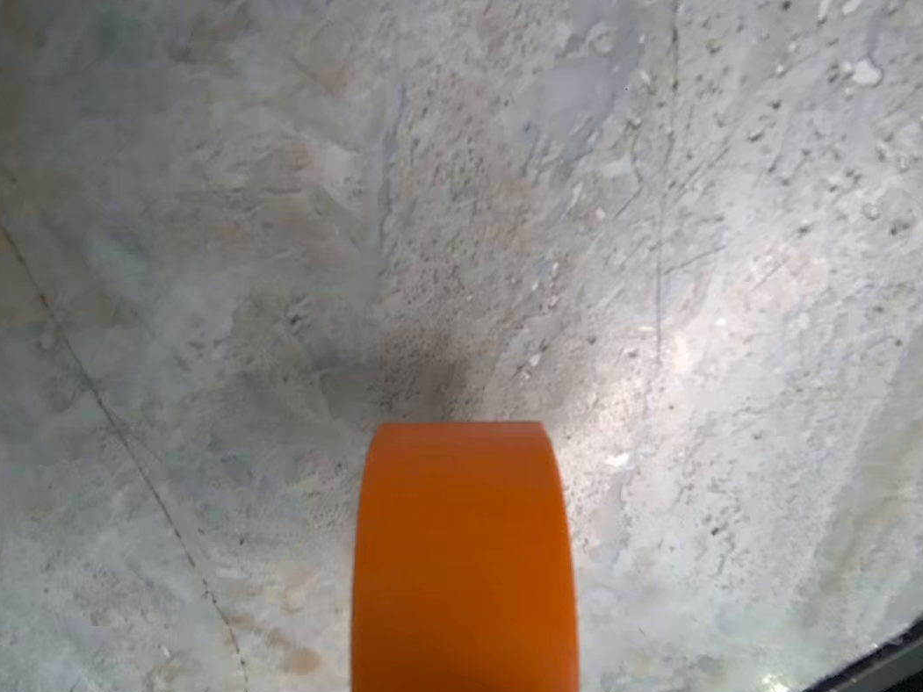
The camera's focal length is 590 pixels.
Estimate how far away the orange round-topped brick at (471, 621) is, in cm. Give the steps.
Physical size ≈ 3.0 cm
Edge pixels: (353, 621), (575, 621)
Size in pixels = 575 − 353 = 222 px
Depth = focal length × physical size ÷ size in pixels = 590 × 3.0 ÷ 222 = 8.0 cm
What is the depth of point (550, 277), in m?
0.128
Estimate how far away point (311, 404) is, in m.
0.140
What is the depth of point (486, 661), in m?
0.079
